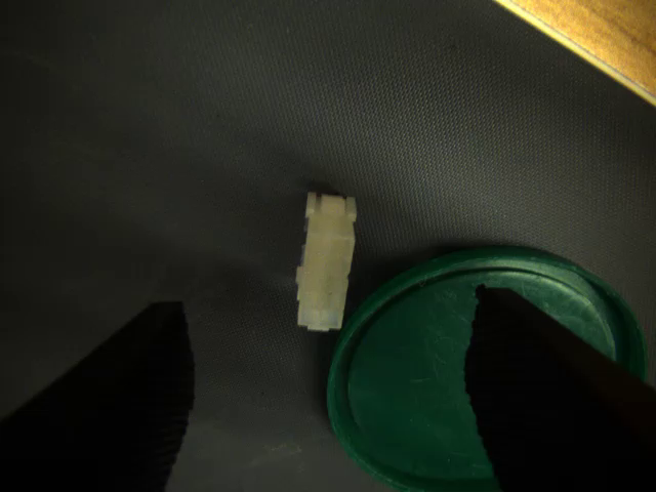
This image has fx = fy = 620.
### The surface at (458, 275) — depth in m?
0.159 meters

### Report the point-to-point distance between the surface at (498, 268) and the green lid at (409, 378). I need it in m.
0.040 meters

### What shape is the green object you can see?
It is round, with a raised rim.

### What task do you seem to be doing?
Possibly picking up a small whitish connector

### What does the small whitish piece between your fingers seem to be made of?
Plastic

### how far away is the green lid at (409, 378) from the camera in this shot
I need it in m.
0.173 meters

